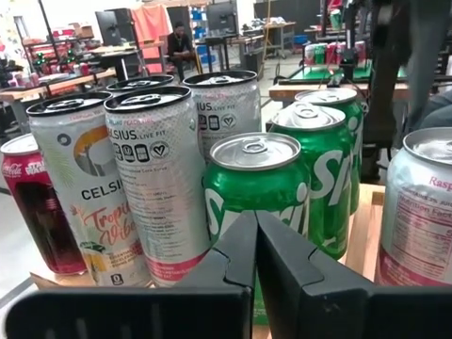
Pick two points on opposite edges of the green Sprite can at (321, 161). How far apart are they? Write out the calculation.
Actual span ~ 11.1 cm
Edge pixels: (300, 102), (347, 233)
Span in pixels = sqrt((347 - 300)**2 + (233 - 102)**2) = 139 px
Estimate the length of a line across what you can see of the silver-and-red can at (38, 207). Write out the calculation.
Actual span ~ 12.3 cm
Edge pixels: (12, 140), (65, 273)
Span in pixels = sqrt((65 - 12)**2 + (273 - 140)**2) = 143 px
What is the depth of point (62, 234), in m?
0.25
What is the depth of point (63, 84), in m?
3.23
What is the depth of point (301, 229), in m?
0.18
